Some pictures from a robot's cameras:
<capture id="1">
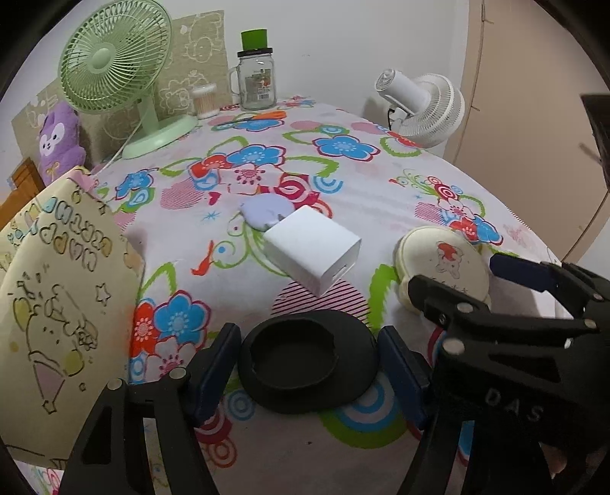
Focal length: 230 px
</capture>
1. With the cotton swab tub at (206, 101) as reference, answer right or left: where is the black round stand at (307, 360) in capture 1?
right
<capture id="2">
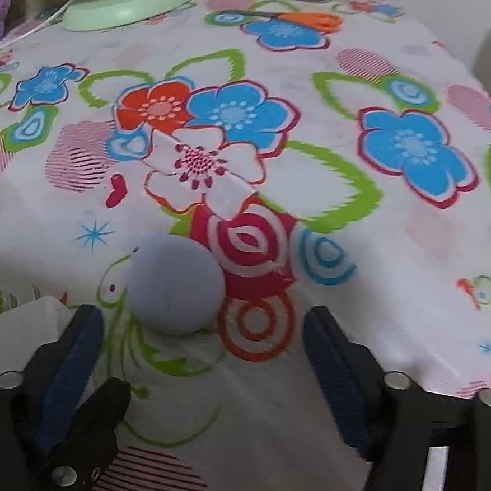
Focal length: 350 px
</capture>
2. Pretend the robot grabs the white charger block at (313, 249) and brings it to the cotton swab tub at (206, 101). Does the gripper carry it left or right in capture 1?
left
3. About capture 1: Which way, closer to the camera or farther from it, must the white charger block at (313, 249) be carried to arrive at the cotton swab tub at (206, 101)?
farther
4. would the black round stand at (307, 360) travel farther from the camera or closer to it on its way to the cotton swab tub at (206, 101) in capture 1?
farther
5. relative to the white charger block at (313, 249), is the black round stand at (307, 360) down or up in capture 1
down
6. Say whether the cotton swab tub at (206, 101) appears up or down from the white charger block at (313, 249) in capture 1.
up
